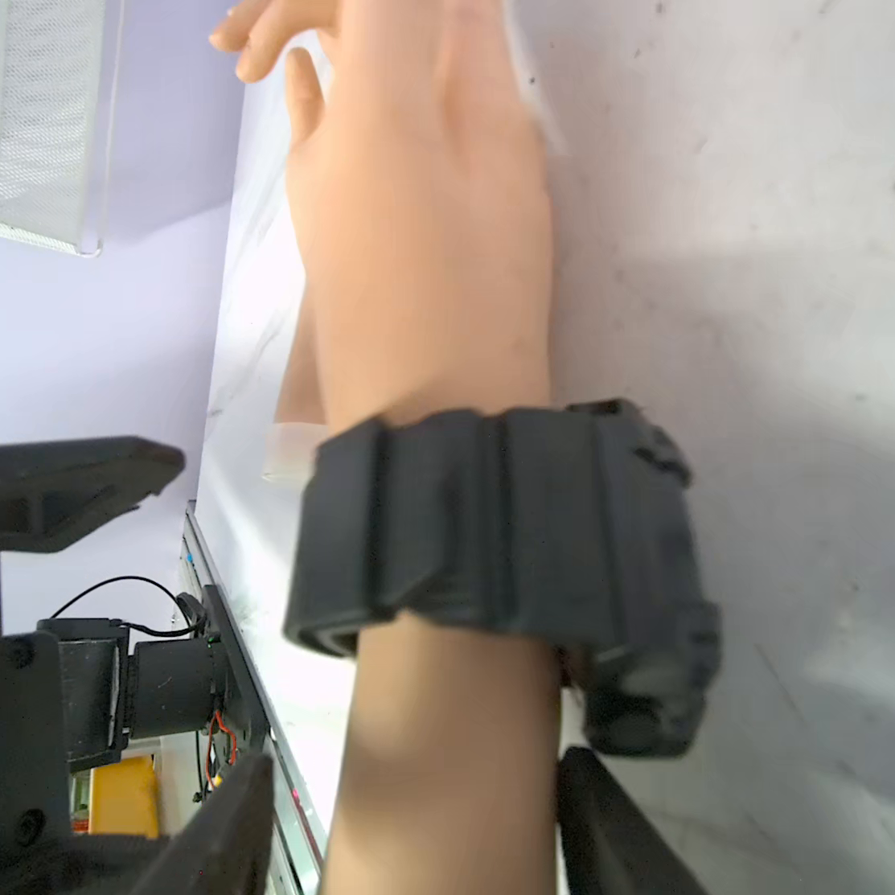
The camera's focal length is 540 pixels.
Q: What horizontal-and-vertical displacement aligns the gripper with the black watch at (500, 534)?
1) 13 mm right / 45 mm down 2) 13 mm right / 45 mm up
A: 2
